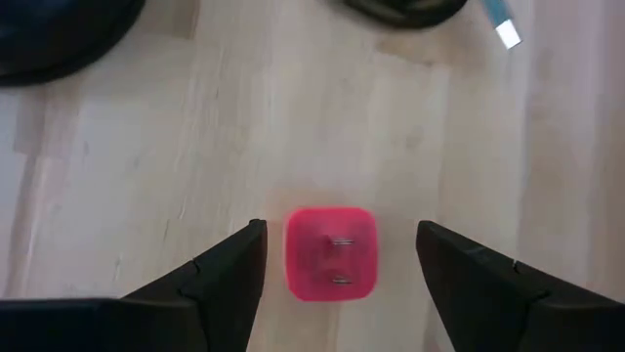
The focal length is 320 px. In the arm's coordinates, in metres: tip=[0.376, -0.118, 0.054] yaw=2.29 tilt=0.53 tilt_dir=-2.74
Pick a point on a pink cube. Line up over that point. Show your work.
Pink cube: pixel (332, 251)
Where the gripper would land: (341, 233)
Error right in the picture ≈ -0.004 m
Error up in the picture ≈ -0.006 m
Picture right, in the arm's axes = (cos(yaw), sin(yaw)) = (cos(2.29), sin(2.29)) = (-0.659, 0.752)
Picture up, in the arm's axes = (-sin(yaw), cos(yaw)) = (-0.752, -0.659)
Move = error right × picture right + error up × picture up = -0.004 × (-0.659, 0.752) + (-0.006) × (-0.752, -0.659) = (0.007, 0.001) m
Goal = tip + move = (0.376, -0.118) + (0.007, 0.001) = (0.383, -0.117) m
Length of the move = √(0.007² + 0.001²) = 0.007 m
Lined up before moving (within 0.02 m)? 0.007 < 0.02, so yes
